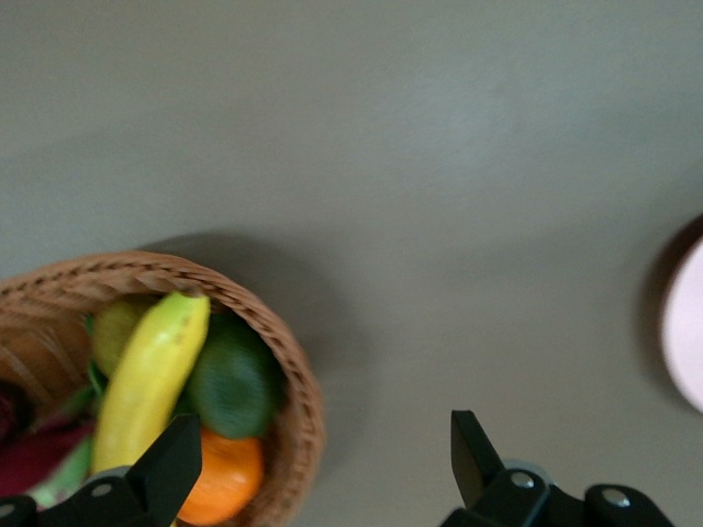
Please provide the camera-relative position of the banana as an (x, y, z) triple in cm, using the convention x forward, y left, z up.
[25.1, 11.2, -4.7]
